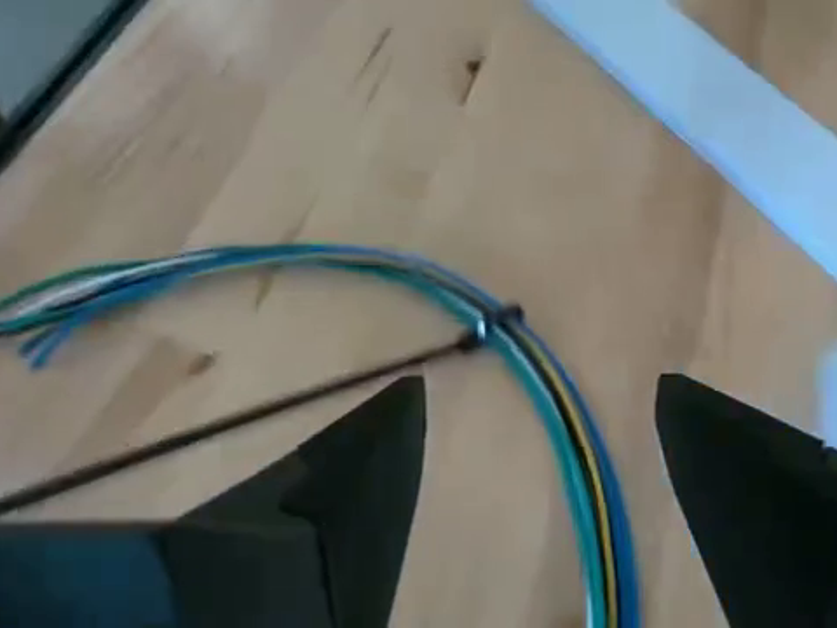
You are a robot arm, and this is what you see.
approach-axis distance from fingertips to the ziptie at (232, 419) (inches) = 3.2
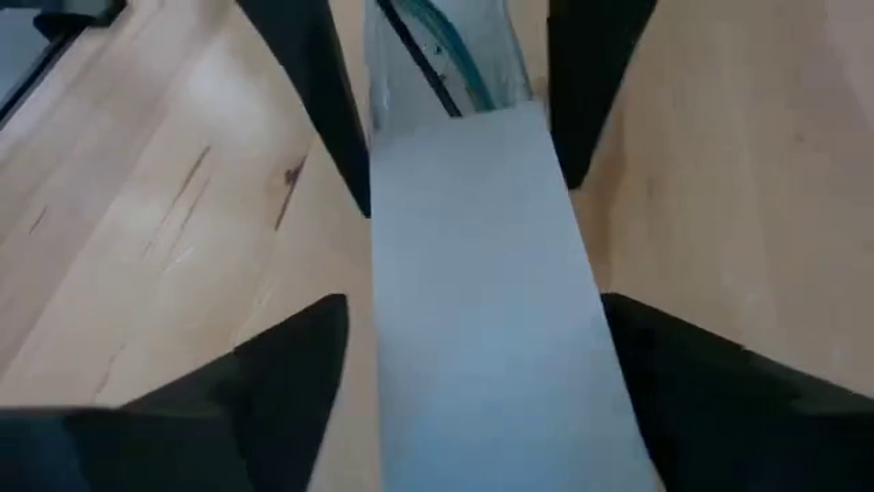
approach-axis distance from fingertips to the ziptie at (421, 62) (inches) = 1.5
